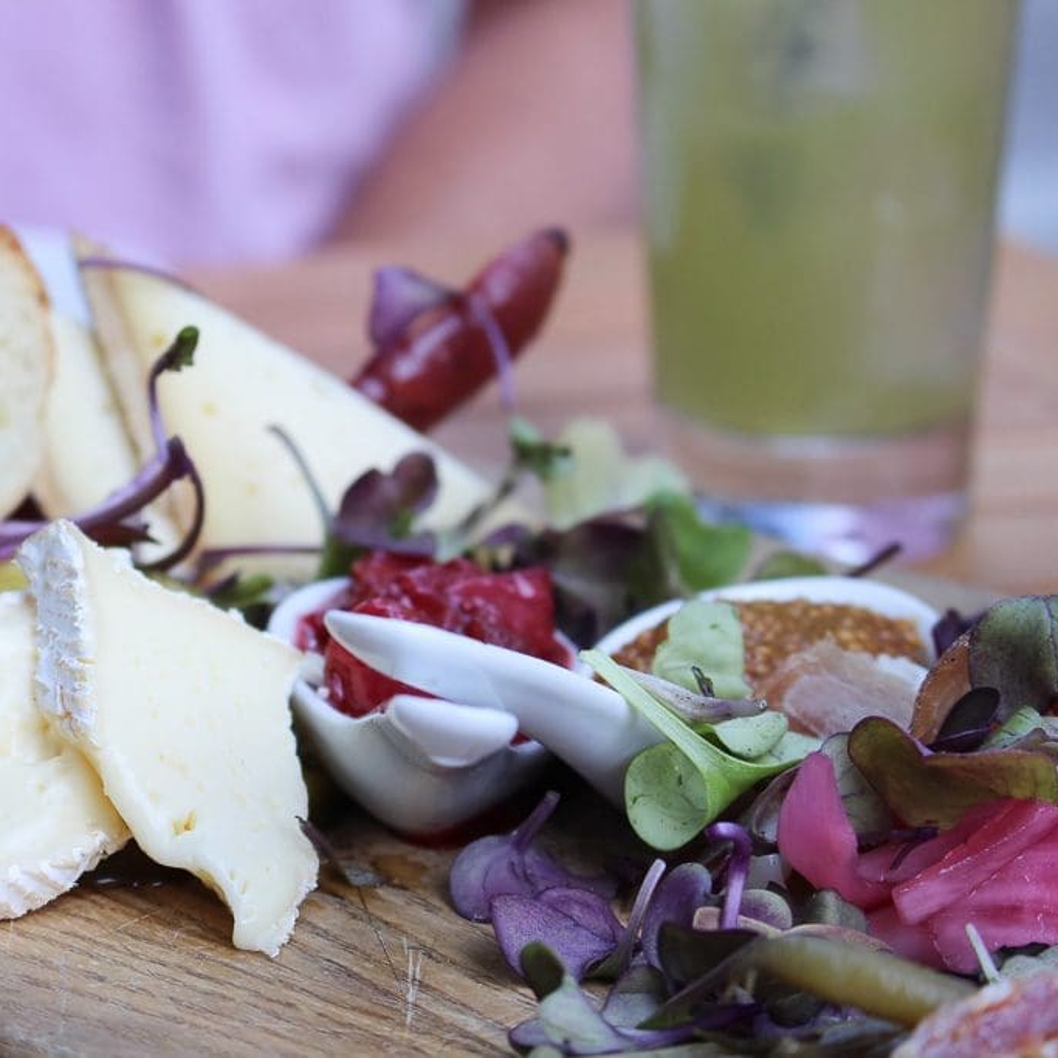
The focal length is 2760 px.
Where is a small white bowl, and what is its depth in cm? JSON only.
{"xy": [793, 590], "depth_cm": 43.1}
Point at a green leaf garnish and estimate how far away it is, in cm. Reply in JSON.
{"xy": [682, 769], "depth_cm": 37.3}
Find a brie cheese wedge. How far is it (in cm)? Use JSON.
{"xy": [178, 725], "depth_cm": 38.2}
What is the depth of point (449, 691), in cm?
38.2
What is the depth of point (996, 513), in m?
0.55
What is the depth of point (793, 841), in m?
0.36
